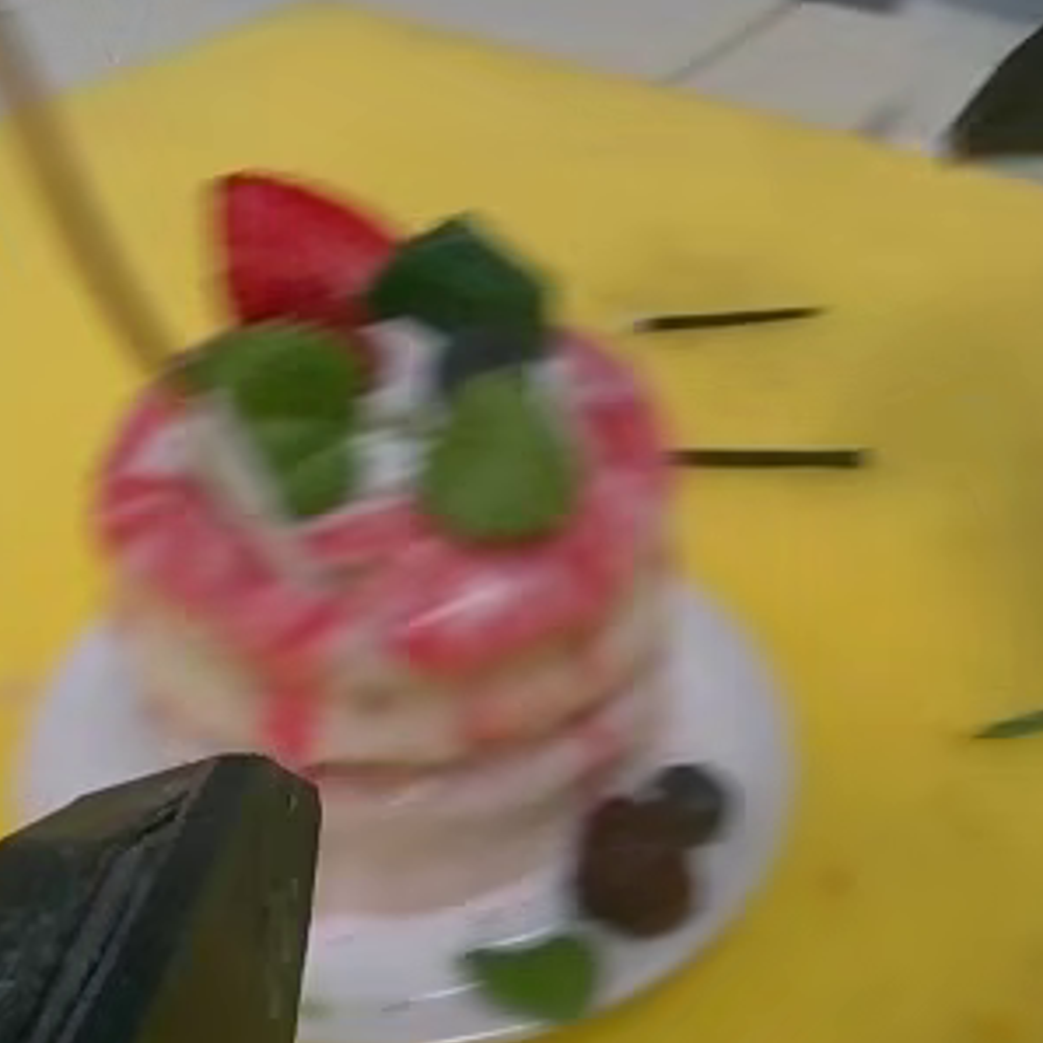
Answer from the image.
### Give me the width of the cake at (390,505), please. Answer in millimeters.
73 mm

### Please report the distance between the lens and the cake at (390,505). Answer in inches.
6.3 in

